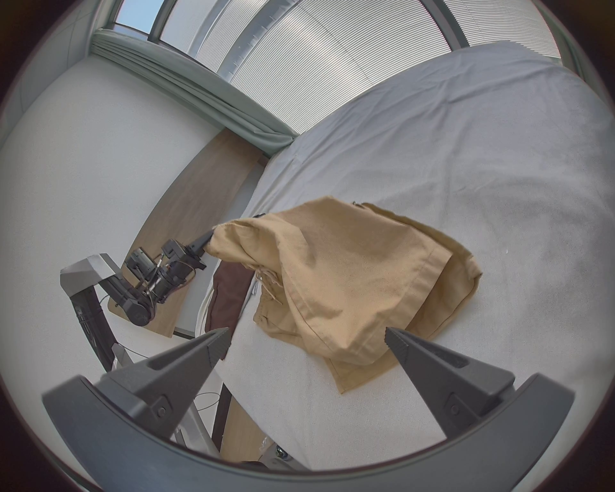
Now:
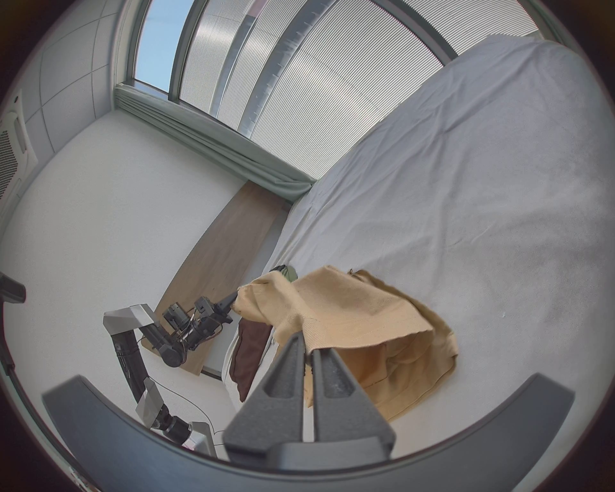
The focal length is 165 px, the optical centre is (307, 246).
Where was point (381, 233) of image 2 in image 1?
[380, 179]
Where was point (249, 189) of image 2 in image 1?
[224, 138]
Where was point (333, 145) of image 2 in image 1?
[322, 101]
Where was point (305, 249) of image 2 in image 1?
[288, 198]
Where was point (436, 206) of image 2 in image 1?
[438, 159]
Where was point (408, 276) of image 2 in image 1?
[413, 216]
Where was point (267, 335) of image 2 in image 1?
[247, 285]
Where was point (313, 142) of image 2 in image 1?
[302, 94]
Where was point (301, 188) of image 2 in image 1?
[282, 140]
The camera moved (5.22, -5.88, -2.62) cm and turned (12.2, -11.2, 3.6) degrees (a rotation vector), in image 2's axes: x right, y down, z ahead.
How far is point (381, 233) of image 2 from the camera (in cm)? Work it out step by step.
Same point in image 1: (380, 179)
Lens distortion: too large to triangulate
Estimated depth ≈ 33.3 cm
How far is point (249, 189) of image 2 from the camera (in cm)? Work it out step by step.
Same point in image 1: (224, 138)
Lens distortion: too large to triangulate
Estimated depth ≈ 136.7 cm
